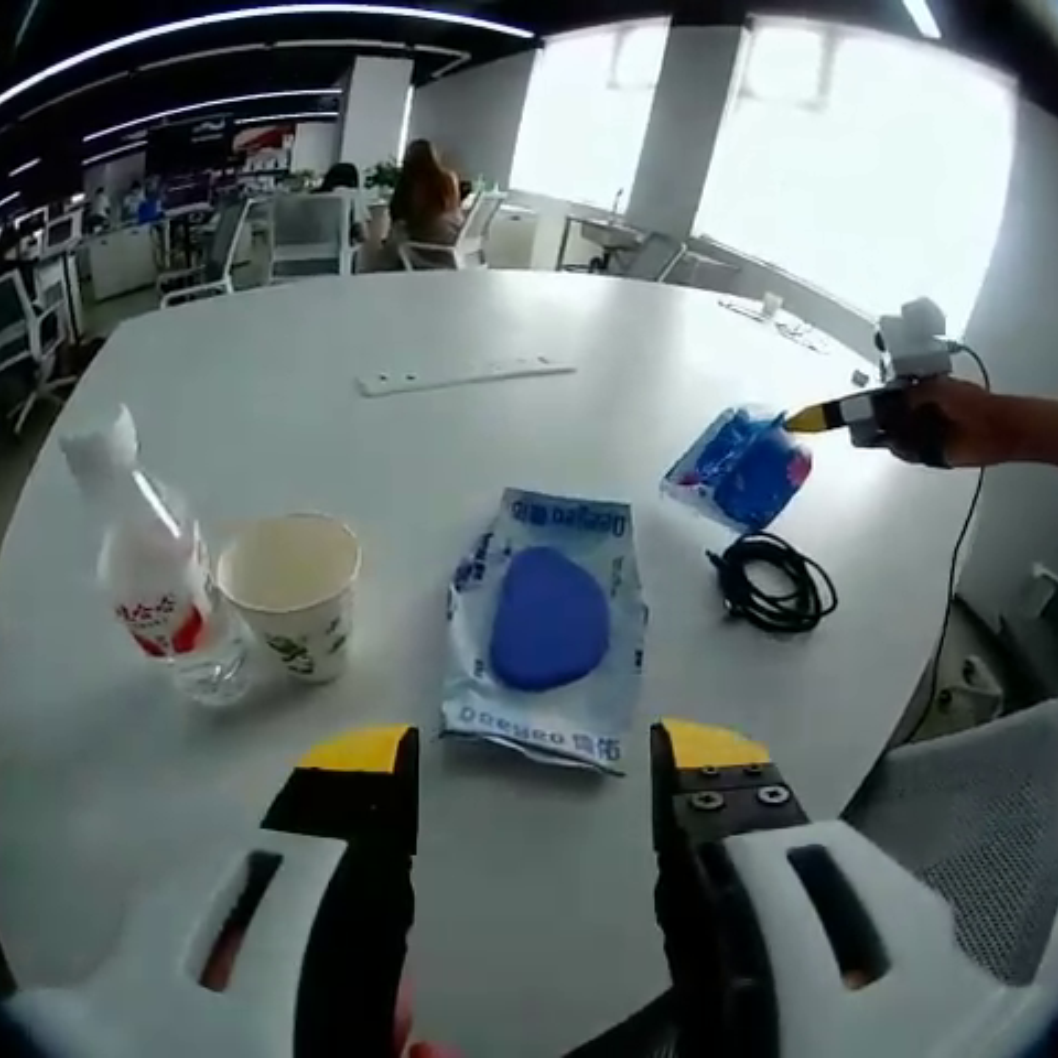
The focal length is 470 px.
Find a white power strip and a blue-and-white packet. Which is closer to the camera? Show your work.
White power strip: at (382, 384), depth ~ 49.3 cm
Blue-and-white packet: at (574, 726), depth ~ 24.0 cm
Depths: 24.0 < 49.3
Answer: blue-and-white packet
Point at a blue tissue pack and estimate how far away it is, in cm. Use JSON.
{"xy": [746, 468], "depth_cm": 35.8}
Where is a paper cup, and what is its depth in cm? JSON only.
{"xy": [289, 567], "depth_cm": 22.2}
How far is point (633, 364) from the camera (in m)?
0.68
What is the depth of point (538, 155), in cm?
328.4
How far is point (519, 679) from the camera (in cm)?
25.4
